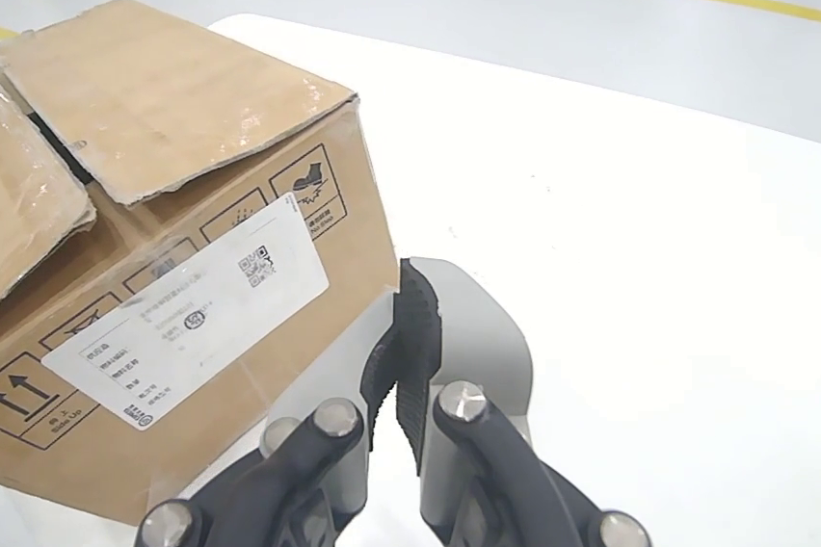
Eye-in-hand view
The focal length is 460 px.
length the white label located at (149, 353) please

0.127 meters

